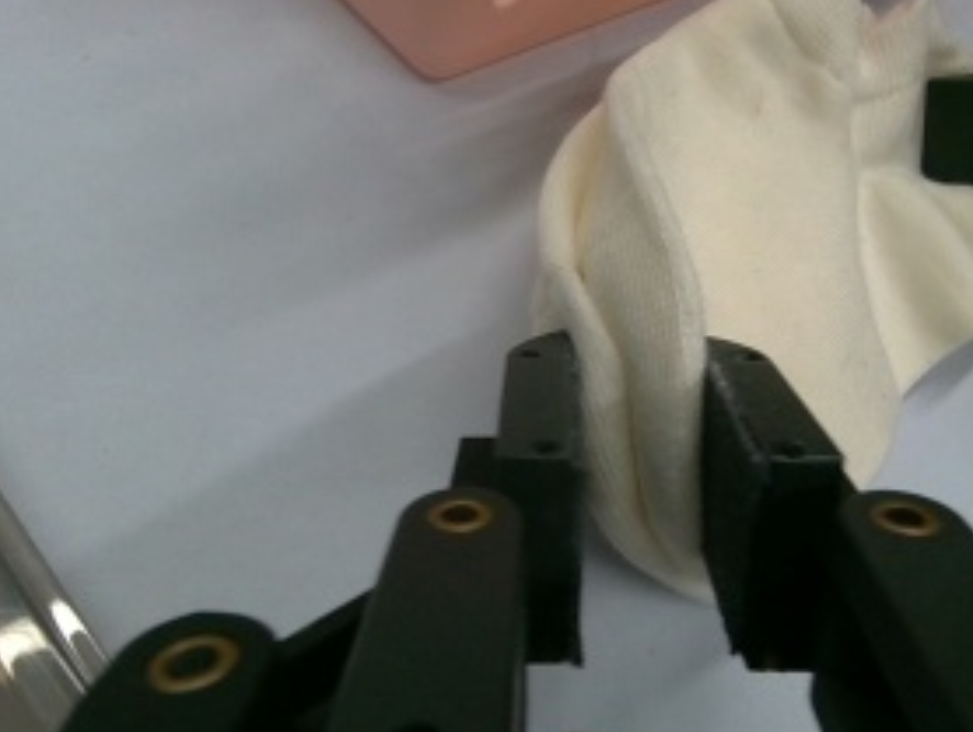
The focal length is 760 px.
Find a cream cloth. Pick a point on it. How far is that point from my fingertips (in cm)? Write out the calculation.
Where the fingertips would meet: pixel (621, 439), depth ≈ 11.4 cm
Cream cloth: pixel (750, 222), depth ≈ 13.0 cm
Ahead = object depth − fingertip depth = 13.0 − 11.4 = 1.6 cm
Right of the fingertips ≈ 2.4 cm
Down from the fingertips ≈ -3.6 cm
Total distance = √(ahead² + right² + down²) = √(1.6² + 2.4² + (-3.6)²) = 4.6 cm
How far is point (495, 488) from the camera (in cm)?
7.6
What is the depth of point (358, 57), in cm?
14.7
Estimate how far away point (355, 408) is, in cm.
11.3
